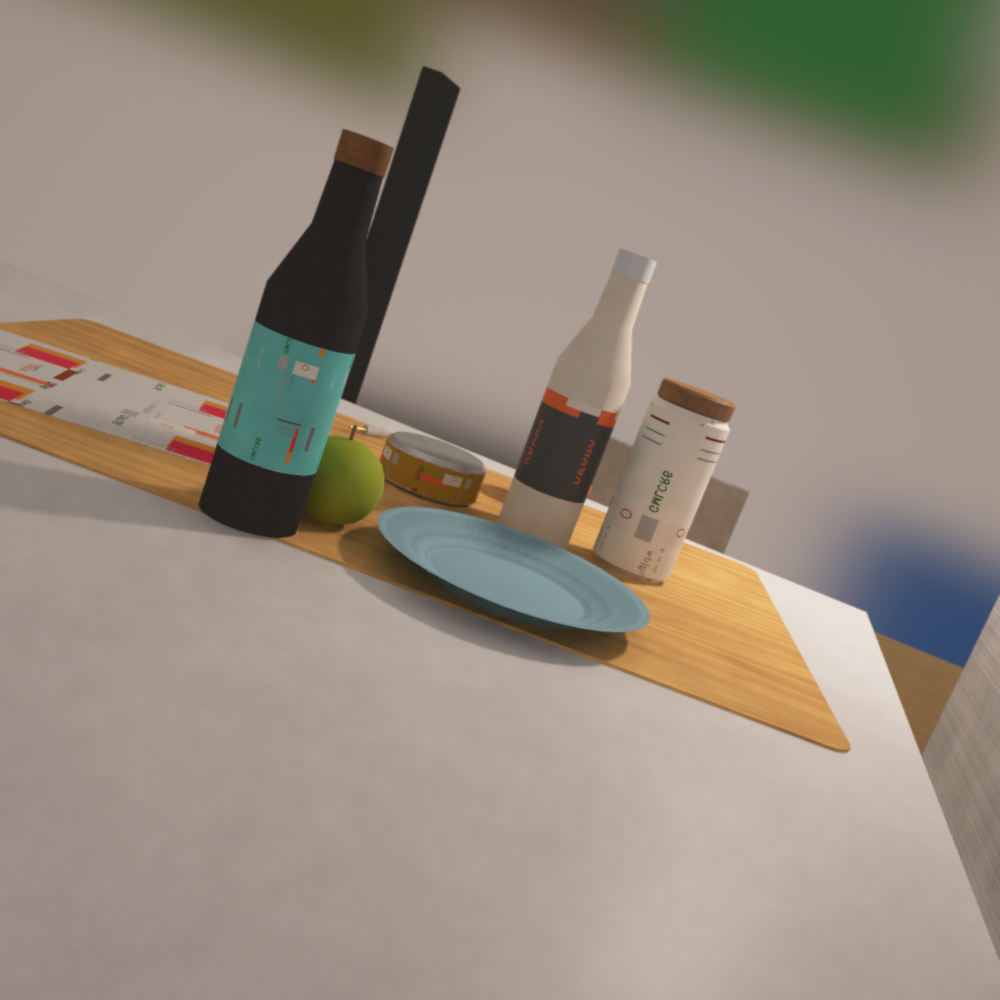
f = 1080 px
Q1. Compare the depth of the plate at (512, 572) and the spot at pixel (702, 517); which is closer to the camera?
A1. plate at (512, 572)

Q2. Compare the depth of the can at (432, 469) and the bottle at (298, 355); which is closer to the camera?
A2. bottle

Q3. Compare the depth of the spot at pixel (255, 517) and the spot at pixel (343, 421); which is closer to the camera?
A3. spot at pixel (255, 517)

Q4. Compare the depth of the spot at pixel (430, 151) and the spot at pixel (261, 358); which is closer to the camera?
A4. spot at pixel (261, 358)

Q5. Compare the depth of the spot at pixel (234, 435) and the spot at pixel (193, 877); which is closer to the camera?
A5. spot at pixel (193, 877)

